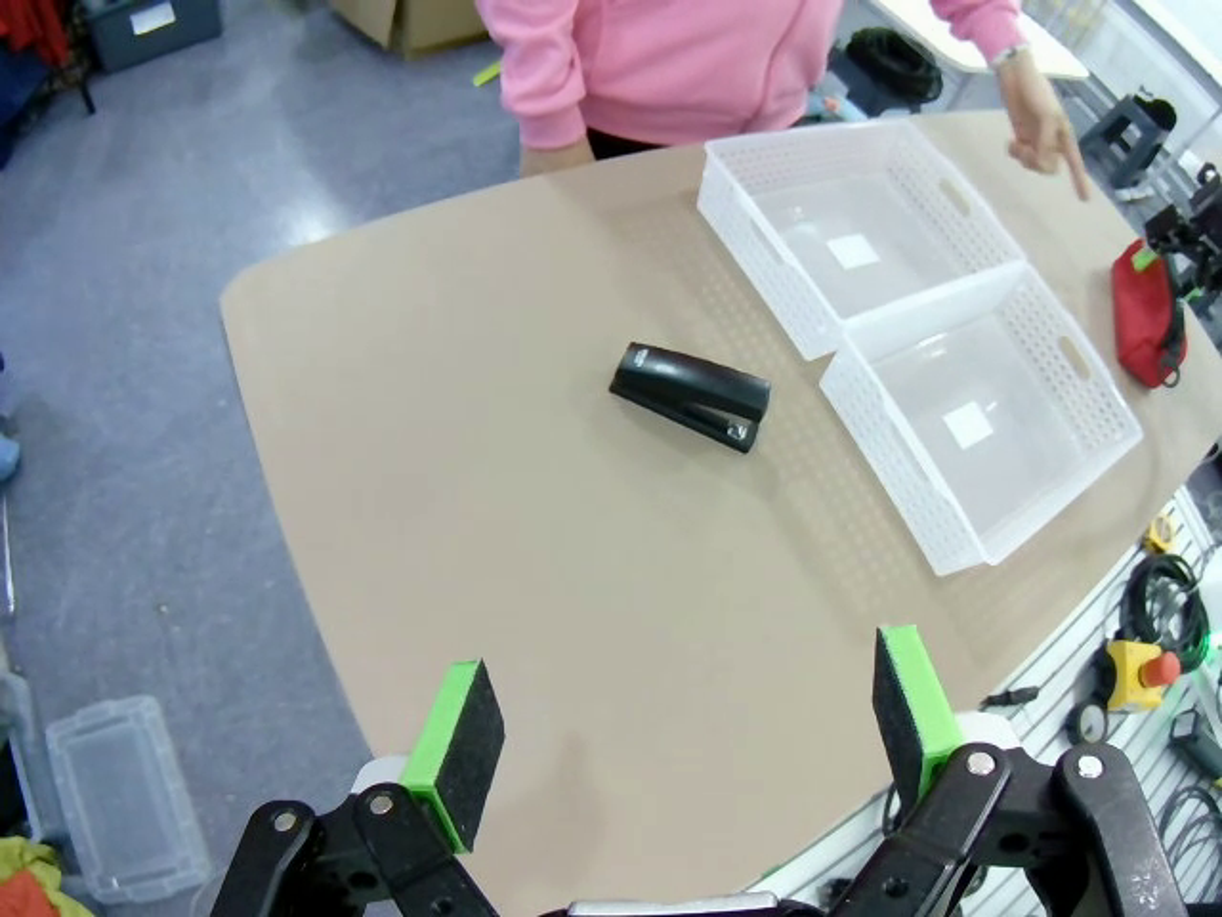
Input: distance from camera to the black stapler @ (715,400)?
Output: I'd estimate 49.6 cm.
